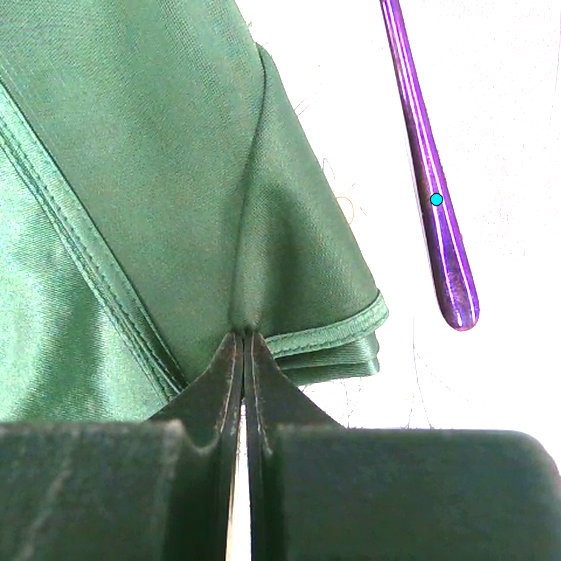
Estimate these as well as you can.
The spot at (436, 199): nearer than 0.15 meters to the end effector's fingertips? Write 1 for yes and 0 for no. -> 1
